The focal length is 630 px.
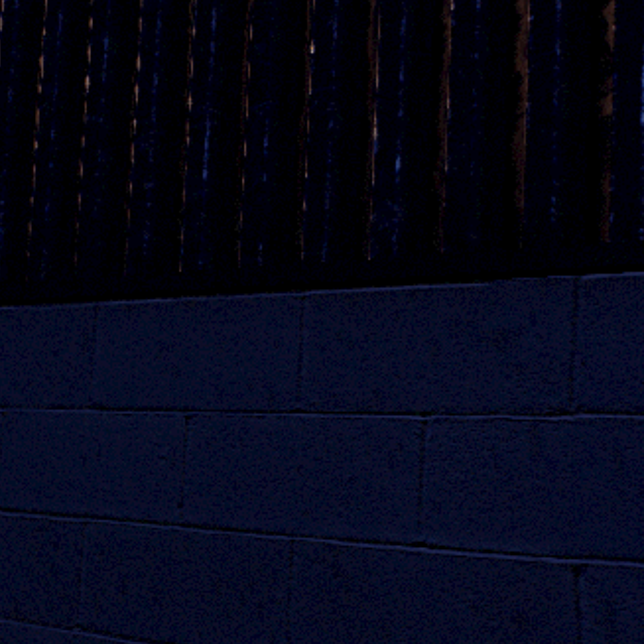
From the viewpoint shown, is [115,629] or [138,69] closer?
[115,629]

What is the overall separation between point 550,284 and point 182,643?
119cm

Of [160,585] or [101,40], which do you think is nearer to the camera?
[160,585]

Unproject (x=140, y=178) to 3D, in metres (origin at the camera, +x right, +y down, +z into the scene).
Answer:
(-0.50, -0.37, 1.78)

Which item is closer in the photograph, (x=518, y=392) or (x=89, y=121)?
(x=518, y=392)

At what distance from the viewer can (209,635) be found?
1417mm

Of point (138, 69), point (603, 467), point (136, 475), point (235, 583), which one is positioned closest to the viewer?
point (603, 467)

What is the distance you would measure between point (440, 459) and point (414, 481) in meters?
0.07

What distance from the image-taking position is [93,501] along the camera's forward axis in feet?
5.20

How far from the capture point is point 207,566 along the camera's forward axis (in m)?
1.46

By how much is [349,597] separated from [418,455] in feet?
1.18

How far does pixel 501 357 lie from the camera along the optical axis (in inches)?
55.5

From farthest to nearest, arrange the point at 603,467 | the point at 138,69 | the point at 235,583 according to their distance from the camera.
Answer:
the point at 138,69 > the point at 235,583 > the point at 603,467

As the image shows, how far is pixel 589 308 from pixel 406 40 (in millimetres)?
767

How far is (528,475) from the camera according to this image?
52.5 inches

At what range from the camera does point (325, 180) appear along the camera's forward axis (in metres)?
1.62

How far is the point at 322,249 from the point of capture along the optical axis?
158cm

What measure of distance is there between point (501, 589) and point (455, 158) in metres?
0.96

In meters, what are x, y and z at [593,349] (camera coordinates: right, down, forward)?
(0.56, 0.07, 1.37)

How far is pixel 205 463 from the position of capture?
1.53 metres

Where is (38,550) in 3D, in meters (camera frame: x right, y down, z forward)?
(-0.78, 0.63, 1.60)

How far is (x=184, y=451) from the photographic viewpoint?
1551mm

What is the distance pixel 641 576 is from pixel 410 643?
48 centimetres
